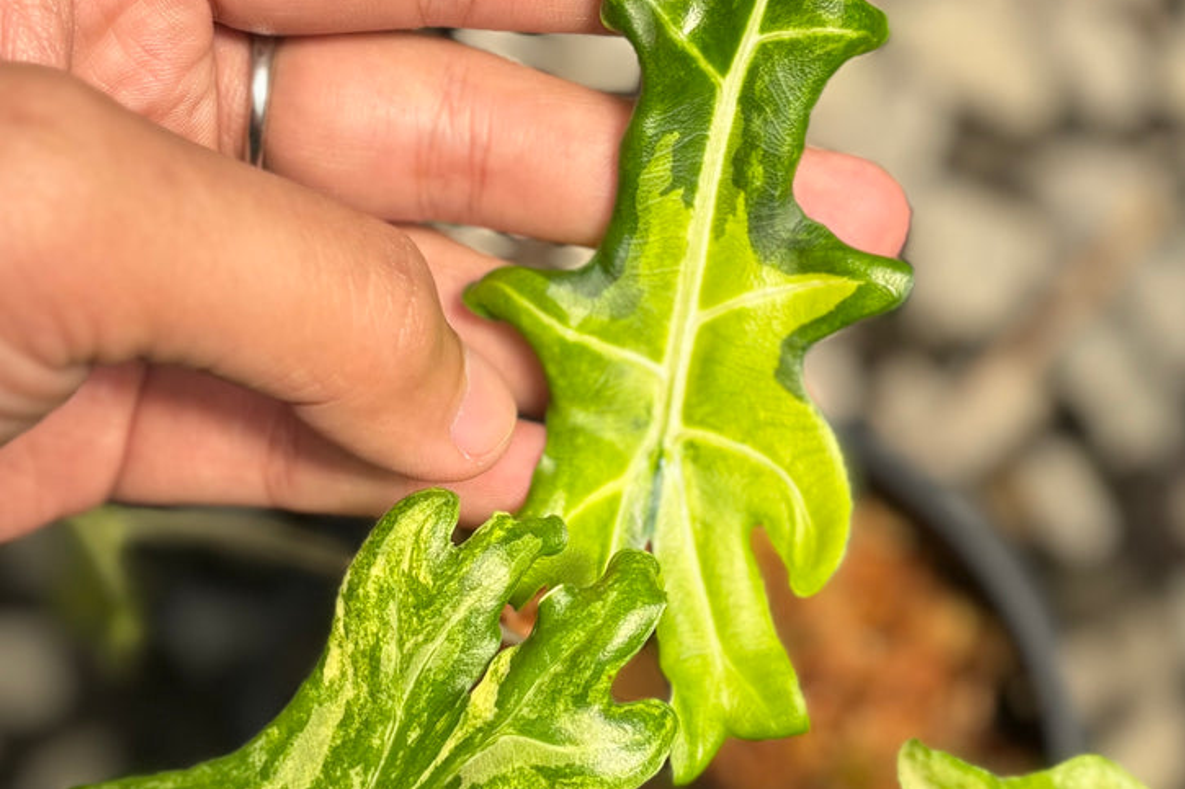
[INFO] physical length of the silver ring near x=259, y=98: 2 cm
